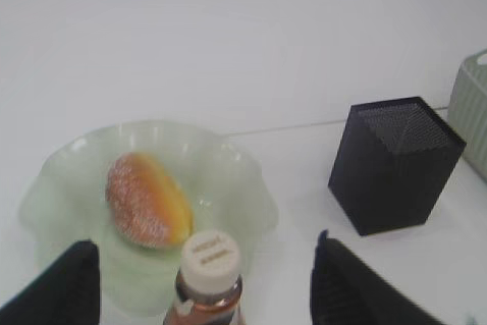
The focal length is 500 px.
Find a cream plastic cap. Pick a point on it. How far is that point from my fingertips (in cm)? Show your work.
Where the fingertips would meet: at (207, 275), depth ~ 12.0 cm
Cream plastic cap: at (211, 257), depth ~ 25.9 cm
Ahead = object depth - fingertip depth = 25.9 - 12.0 = 13.9 cm
Right of the fingertips ~ 0.5 cm
Down from the fingertips ~ 2.7 cm
Total distance = sqrt(ahead**2 + right**2 + down**2) = sqrt(13.9**2 + 0.5**2 + 2.7**2) = 14.2 cm
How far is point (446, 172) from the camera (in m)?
0.446
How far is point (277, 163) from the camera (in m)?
0.555
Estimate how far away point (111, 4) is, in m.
0.820
